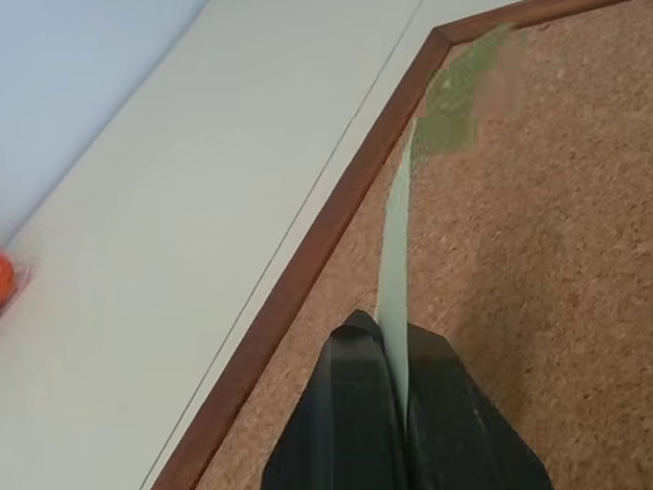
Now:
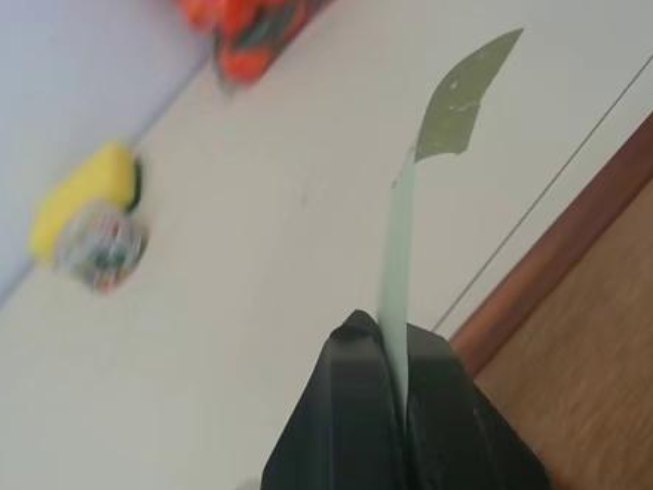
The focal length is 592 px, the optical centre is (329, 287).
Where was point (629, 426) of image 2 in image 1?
out of view
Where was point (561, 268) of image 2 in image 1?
out of view
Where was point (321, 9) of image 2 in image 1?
out of view
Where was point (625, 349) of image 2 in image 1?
out of view
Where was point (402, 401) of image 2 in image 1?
on the gripper
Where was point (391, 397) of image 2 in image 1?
on the gripper
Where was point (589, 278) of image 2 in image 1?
out of view
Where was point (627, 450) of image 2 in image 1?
out of view
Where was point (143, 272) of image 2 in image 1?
out of view
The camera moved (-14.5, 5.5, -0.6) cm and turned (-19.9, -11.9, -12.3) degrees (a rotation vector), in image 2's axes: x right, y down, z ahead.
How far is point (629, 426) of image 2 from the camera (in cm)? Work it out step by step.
In image 1: out of view, so can't triangulate
Estimated depth ~ 17.4 cm
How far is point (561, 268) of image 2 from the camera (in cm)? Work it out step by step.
In image 1: out of view, so can't triangulate
Estimated depth ~ 21.4 cm
